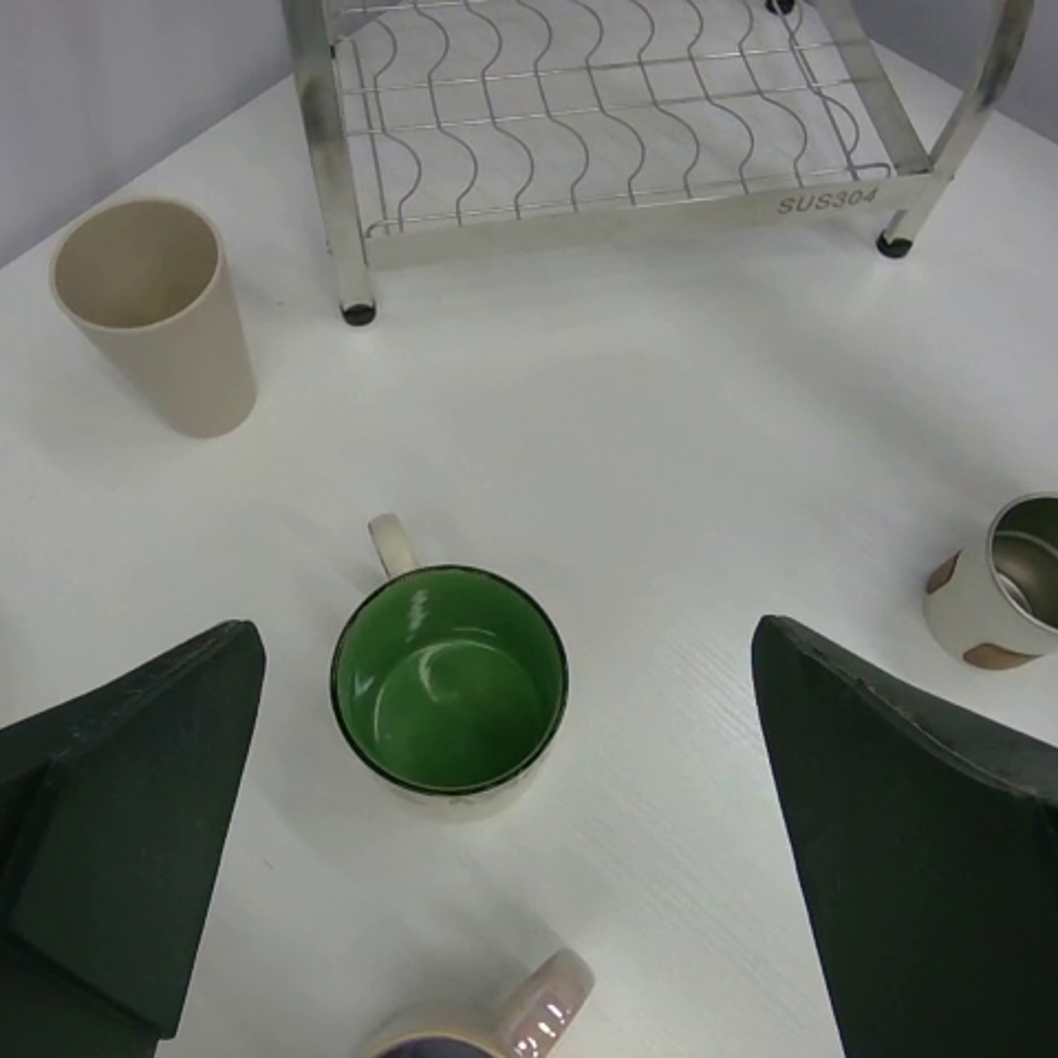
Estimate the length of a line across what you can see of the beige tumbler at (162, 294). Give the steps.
Actual size ≈ 13.2 cm
Edges: (89, 215), (254, 393)
Size in pixels = √((254 − 89)² + (393 − 215)²) = 243 px
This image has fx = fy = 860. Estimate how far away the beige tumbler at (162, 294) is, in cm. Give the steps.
Distance = focal length × actual size / size in pixels = 860 × 13.2 / 243 = 46.7 cm
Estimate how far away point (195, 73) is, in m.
0.617
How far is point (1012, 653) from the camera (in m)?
0.450
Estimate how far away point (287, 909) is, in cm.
43.0
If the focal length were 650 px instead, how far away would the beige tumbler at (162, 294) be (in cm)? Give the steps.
Distance = focal length × actual size / size in pixels = 650 × 13.2 / 243 = 35.3 cm
